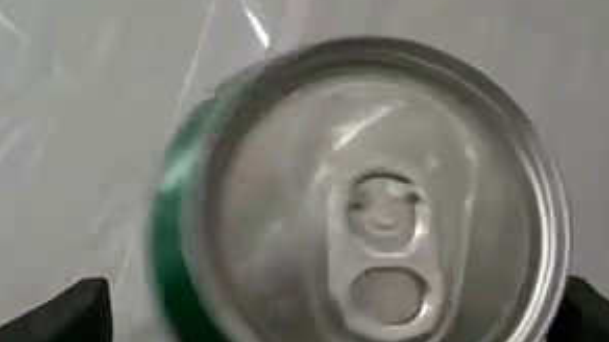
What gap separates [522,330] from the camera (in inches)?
3.55

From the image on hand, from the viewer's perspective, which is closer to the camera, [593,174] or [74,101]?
[74,101]

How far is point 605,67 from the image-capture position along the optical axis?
0.862 ft

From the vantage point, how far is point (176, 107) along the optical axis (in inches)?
8.93

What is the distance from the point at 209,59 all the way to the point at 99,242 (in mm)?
72

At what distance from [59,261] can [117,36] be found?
78mm

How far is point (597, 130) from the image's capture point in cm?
25.6

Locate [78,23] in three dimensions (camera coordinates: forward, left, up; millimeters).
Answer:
(226, 77, 50)

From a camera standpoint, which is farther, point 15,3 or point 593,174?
point 593,174

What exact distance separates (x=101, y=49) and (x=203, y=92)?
37mm

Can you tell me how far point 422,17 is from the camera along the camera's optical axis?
25.2 centimetres

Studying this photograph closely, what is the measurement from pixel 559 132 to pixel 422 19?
0.065m

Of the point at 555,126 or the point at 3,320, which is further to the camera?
the point at 555,126

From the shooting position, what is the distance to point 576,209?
246 millimetres

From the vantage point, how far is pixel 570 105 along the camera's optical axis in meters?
0.256

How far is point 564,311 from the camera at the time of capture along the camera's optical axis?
0.100 meters

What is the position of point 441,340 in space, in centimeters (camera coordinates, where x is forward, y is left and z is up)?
(9.1, -1.8, -2.3)
